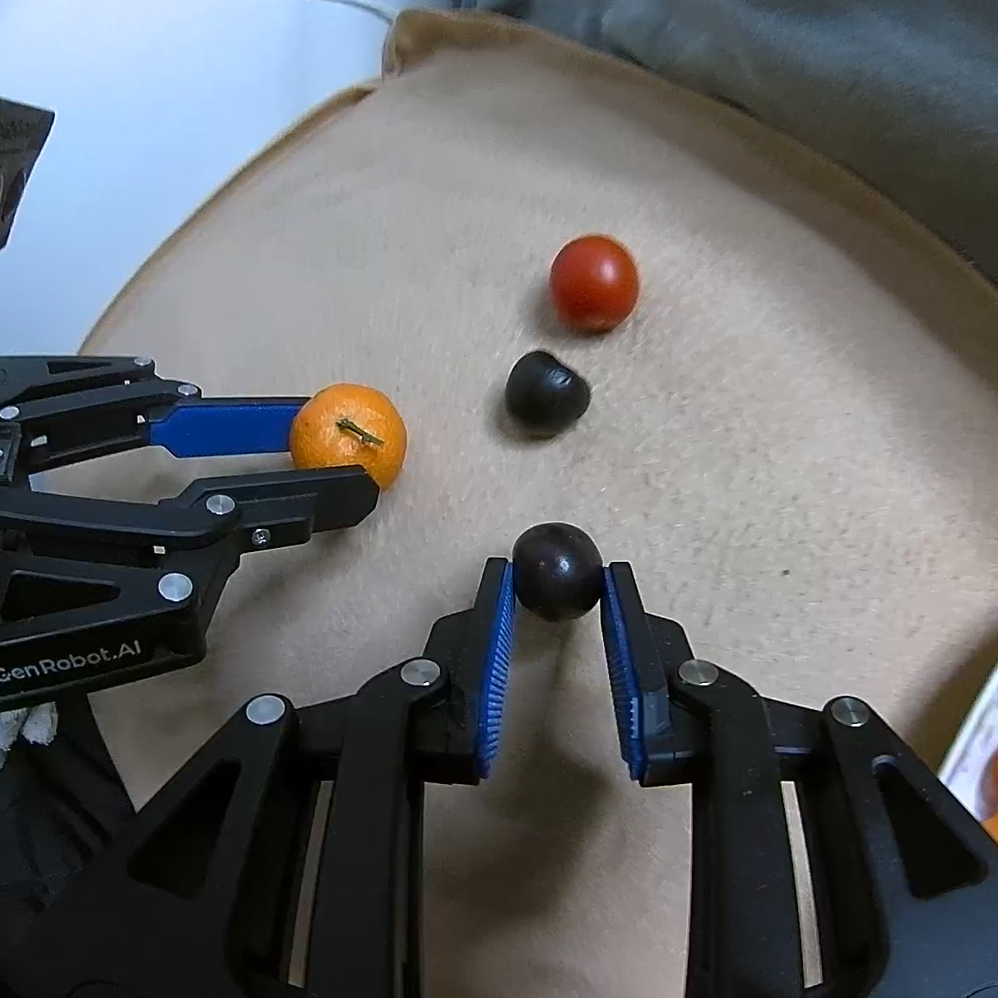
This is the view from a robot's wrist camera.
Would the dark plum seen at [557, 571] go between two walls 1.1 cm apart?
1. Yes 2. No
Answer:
2. No
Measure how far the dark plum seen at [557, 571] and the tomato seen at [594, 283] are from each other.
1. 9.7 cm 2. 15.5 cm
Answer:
1. 9.7 cm
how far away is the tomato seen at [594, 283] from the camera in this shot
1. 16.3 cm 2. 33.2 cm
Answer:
1. 16.3 cm
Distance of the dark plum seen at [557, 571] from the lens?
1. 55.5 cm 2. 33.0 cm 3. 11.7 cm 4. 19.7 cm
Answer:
3. 11.7 cm
